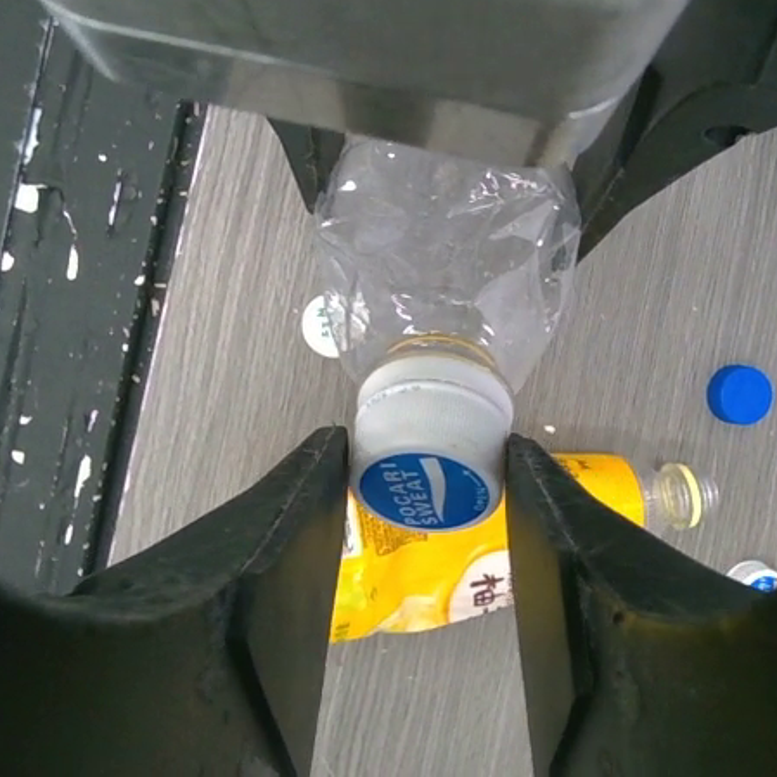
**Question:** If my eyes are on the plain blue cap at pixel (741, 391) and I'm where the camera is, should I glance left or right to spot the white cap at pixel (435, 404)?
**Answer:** Left

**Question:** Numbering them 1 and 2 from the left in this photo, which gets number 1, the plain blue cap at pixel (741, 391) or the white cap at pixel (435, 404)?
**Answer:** The white cap

